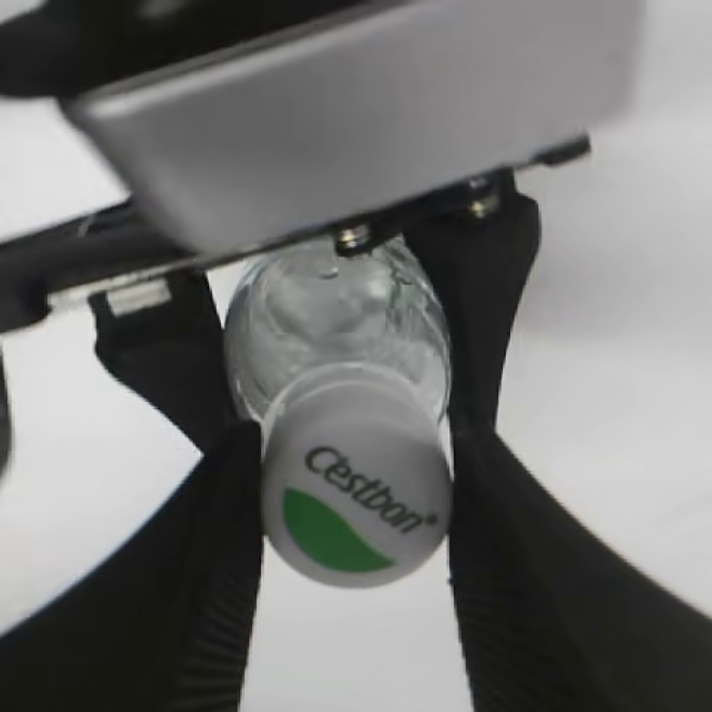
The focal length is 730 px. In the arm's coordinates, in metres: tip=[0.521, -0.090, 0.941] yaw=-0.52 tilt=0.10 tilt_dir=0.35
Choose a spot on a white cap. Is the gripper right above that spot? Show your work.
White cap: pixel (358, 497)
Spot straight below the gripper: (358, 481)
Error right in the picture ≈ 0.000 m
Error up in the picture ≈ 0.002 m
Picture right, in the arm's axes = (cos(yaw), sin(yaw)) = (cos(-0.52), sin(-0.52)) = (0.868, -0.497)
Picture up, in the arm's axes = (-sin(yaw), cos(yaw)) = (0.497, 0.868)
Move = error right × picture right + error up × picture up = 0.000 × (0.868, -0.497) + 0.002 × (0.497, 0.868) = (0.001, 0.002) m
New position = tip + move = (0.521, -0.090) + (0.001, 0.002) = (0.522, -0.088) m
Distance to move = √(0.001² + 0.002²) = 0.002 m
Lined up (within 0.02 m)? 0.002 < 0.02, so yes
